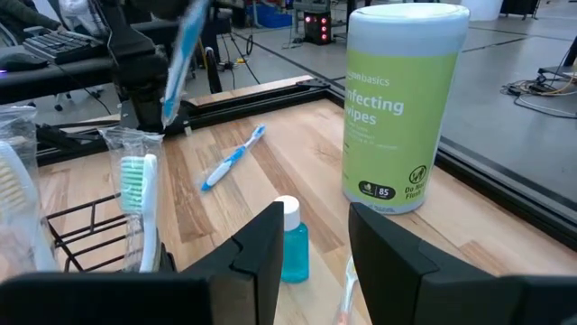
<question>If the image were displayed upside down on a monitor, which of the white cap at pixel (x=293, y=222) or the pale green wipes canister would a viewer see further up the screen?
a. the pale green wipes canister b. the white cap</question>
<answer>b</answer>
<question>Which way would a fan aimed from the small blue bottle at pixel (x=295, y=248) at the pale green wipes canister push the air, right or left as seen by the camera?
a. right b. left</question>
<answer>a</answer>
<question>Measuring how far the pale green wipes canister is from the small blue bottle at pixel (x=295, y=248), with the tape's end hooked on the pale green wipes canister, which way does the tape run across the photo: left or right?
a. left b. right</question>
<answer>a</answer>
